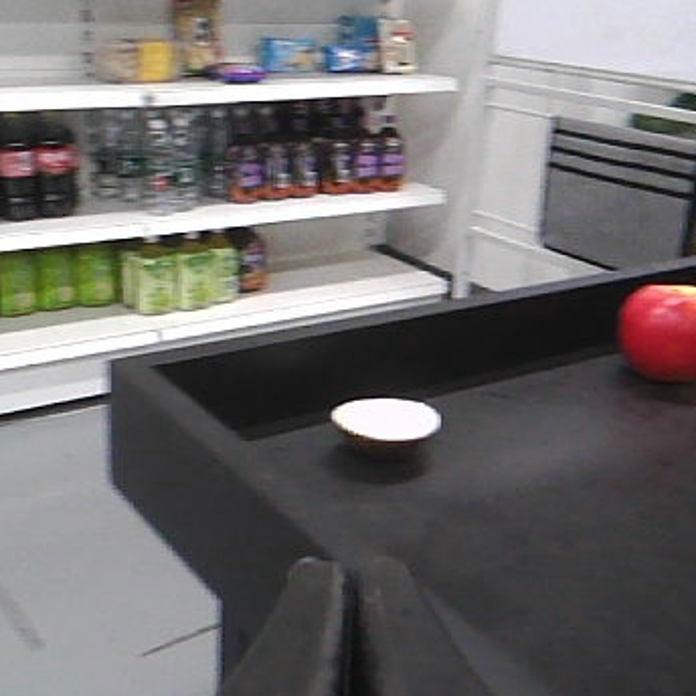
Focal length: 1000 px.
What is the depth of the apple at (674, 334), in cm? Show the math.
Real span ~ 8.8 cm
Edges: (674, 284), (674, 381)
Span in pixels = 381 - 284 = 97 px
Distance from the camera = focal length * real span / span in pixels = 1000 * 8.8 / 97 = 90.7 cm
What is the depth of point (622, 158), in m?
2.146
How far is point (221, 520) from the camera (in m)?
0.609
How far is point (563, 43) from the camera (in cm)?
236.3
